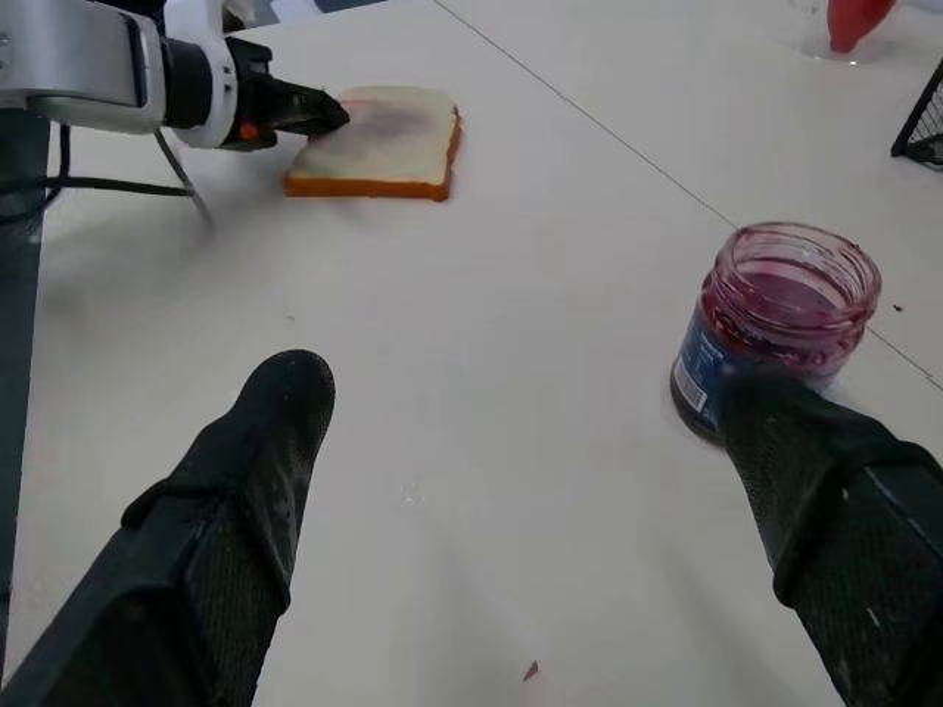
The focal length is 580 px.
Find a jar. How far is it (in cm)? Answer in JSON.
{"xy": [787, 320], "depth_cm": 19.3}
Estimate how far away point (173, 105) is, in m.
0.311
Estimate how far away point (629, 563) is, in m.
0.215
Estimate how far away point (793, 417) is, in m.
0.080
